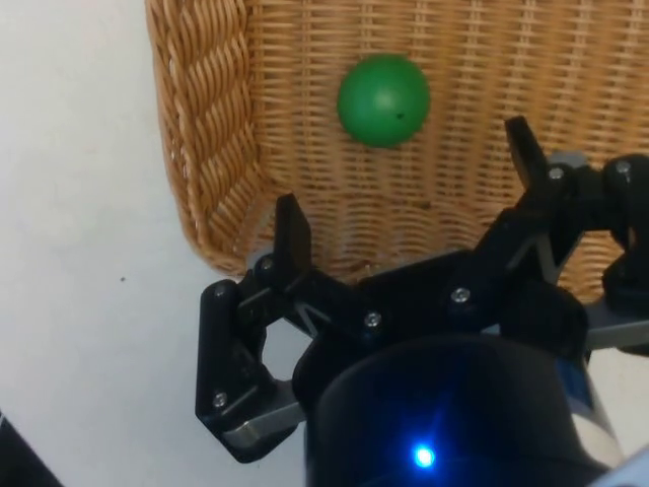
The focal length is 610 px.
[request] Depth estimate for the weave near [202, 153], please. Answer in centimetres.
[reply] Roughly 30.5 centimetres.
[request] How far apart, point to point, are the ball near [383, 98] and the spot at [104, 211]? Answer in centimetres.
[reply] Somewhere around 20.4 centimetres.
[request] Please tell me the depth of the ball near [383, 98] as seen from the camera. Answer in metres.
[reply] The depth is 0.276 metres.
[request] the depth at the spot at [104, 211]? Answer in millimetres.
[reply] 389 millimetres from the camera.
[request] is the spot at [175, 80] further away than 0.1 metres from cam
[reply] yes
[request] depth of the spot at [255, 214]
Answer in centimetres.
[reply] Looks like 34.2 centimetres.
